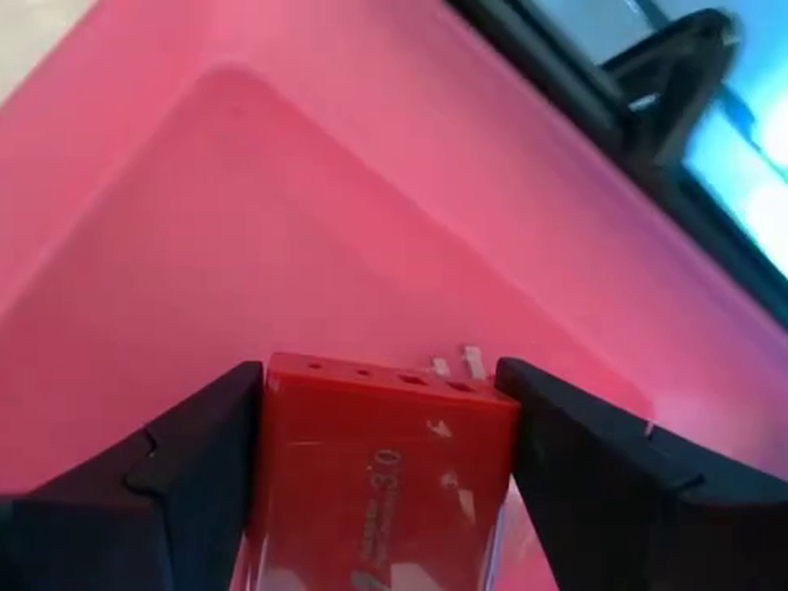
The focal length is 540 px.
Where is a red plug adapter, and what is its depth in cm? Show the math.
Pixel: (388, 440)
Endpoints: (258, 470), (504, 496)
Span in the image = √((504 − 258)² + (496 − 470)²) = 247 px
True span ≈ 4.2 cm
Distance from the camera = focal length × true span ÷ span in the image = 540 × 4.2 ÷ 247 = 9.2 cm
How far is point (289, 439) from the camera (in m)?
0.085
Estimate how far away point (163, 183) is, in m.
0.167
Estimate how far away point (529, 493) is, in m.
0.091
